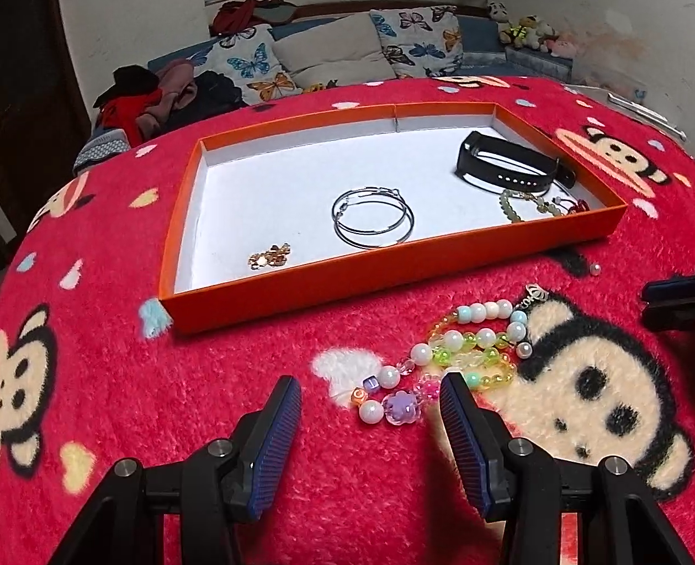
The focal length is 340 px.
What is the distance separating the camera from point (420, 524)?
101mm

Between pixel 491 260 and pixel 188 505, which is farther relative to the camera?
pixel 491 260

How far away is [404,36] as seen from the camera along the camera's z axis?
4.930 feet

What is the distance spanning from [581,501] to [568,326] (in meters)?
0.117

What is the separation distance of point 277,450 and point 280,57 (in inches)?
70.73

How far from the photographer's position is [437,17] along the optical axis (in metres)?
1.509

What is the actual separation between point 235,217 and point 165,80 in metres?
1.422

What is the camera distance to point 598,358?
0.137m

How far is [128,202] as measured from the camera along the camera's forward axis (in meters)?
0.275

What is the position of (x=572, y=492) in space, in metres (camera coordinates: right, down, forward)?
(0.055, 0.052, 0.058)

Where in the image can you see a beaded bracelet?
(459, 351)

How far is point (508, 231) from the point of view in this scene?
164 mm

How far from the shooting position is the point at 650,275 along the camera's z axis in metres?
0.175

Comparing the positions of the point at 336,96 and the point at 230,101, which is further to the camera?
the point at 230,101

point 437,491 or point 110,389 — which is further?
point 110,389

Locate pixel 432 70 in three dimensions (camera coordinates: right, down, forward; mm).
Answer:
(460, -1212, 1616)

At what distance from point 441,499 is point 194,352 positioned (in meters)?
0.134

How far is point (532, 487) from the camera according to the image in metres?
0.058
